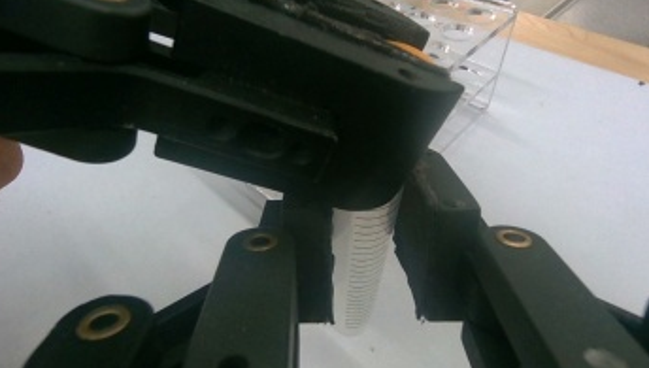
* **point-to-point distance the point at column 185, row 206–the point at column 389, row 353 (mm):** 138
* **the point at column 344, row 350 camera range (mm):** 178
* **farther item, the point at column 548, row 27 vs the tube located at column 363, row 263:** point at column 548, row 27
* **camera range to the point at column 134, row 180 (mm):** 253
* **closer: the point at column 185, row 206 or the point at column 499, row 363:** point at column 499, row 363
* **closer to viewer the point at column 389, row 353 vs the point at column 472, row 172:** point at column 389, row 353
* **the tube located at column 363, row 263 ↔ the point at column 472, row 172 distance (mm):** 155
